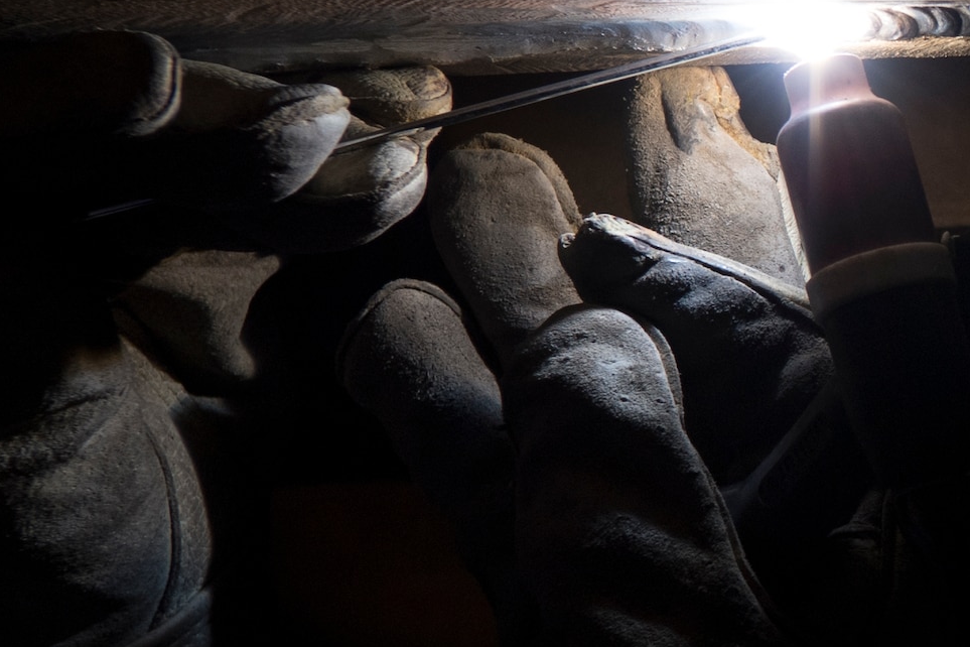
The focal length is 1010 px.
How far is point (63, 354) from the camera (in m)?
0.188
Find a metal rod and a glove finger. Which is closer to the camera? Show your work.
Metal rod: at (559, 90), depth ~ 19.3 cm
Glove finger: at (442, 423), depth ~ 23.4 cm
Depths: 19.3 < 23.4
Closer: metal rod
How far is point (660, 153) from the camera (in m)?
0.242
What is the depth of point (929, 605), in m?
0.177
